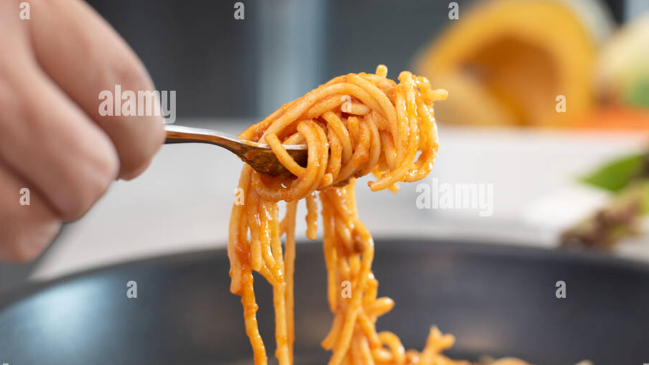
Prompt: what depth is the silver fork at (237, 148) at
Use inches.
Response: Around 20.2 in.

